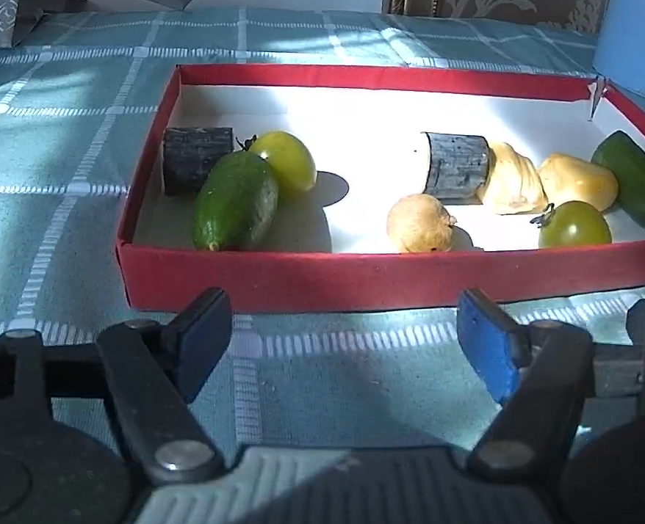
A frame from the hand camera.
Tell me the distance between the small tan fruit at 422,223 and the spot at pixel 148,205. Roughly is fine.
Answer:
12 cm
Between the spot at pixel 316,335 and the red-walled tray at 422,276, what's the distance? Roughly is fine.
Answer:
5 cm
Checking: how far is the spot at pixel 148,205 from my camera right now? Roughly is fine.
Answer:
24 cm
